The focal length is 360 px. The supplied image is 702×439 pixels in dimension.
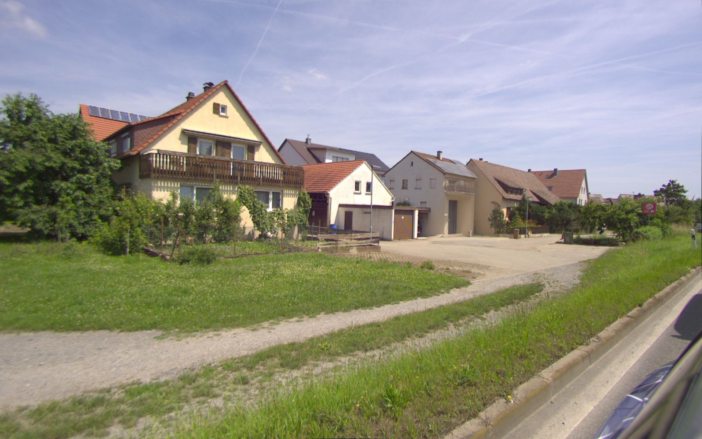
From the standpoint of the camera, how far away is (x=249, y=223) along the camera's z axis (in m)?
21.4

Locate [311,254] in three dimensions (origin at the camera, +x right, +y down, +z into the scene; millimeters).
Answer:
(-1319, 1449, 13861)

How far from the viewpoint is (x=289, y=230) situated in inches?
919

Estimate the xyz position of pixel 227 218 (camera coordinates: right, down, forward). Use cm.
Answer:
(-620, 18, 1890)

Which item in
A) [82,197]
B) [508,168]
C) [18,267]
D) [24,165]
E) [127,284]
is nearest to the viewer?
[127,284]

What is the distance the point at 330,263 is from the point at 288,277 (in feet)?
8.61

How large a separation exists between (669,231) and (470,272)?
29.4 m

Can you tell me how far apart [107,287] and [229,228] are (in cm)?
1104

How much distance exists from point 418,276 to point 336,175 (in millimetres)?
22997

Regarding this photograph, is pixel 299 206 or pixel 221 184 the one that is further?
pixel 299 206

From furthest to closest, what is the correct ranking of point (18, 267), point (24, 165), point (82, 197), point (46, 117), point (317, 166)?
point (317, 166) > point (46, 117) > point (82, 197) > point (24, 165) > point (18, 267)

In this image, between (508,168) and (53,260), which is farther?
(508,168)

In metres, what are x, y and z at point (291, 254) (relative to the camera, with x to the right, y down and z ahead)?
(-2.13, 1.45, 14.13)

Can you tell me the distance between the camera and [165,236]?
16.7 meters

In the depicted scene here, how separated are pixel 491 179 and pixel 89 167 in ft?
162

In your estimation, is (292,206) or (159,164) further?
(292,206)

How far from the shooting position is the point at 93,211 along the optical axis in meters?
17.5

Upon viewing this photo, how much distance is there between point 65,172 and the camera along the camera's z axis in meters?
17.6

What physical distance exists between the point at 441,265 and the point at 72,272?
11.6m

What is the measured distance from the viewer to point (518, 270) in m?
13.0

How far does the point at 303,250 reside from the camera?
598 inches

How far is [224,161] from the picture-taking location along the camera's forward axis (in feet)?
65.2

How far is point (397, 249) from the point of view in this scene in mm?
19858
